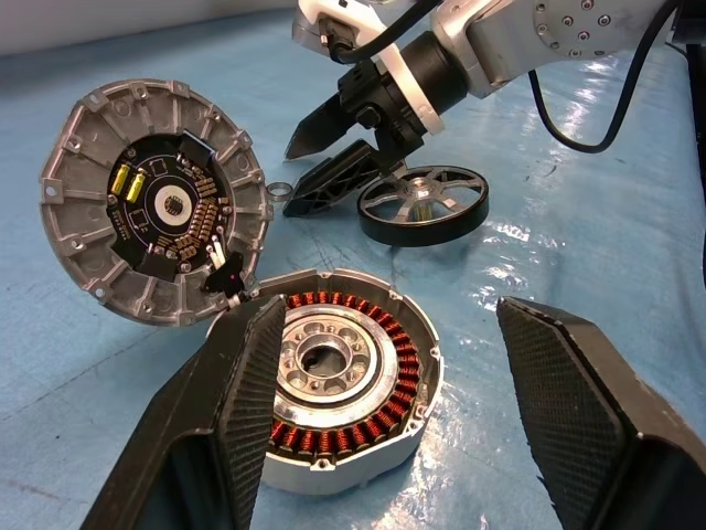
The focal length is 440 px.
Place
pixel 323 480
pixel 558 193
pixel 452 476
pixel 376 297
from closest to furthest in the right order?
pixel 323 480 < pixel 452 476 < pixel 376 297 < pixel 558 193

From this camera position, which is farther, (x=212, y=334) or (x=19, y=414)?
(x=19, y=414)

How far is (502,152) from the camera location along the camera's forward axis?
38.8 centimetres

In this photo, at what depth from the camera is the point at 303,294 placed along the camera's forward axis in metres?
0.200

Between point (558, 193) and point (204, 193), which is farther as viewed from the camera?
point (558, 193)

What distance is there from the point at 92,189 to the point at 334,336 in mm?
102

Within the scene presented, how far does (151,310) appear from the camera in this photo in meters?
0.155

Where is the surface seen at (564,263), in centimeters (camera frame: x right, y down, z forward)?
(13.4, -0.3, 27.8)

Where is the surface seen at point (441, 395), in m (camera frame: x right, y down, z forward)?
(0.040, 0.058, 0.199)

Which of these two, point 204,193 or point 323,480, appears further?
point 204,193

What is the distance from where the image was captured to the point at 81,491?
6.11 inches

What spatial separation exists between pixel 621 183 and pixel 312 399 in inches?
13.26

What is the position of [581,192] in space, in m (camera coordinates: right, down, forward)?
(0.182, -0.061, 0.347)

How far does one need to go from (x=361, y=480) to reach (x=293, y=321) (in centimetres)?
6.7

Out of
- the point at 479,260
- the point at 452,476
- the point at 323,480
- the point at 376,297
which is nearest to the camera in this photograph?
the point at 323,480

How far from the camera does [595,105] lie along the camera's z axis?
499 mm

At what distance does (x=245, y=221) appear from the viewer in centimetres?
19.2

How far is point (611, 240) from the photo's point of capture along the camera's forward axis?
301mm

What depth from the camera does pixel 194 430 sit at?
6.1 cm

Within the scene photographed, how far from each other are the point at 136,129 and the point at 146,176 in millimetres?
16

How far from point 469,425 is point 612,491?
0.429 ft

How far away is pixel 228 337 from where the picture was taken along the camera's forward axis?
0.078 meters

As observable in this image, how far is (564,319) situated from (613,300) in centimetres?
20.7
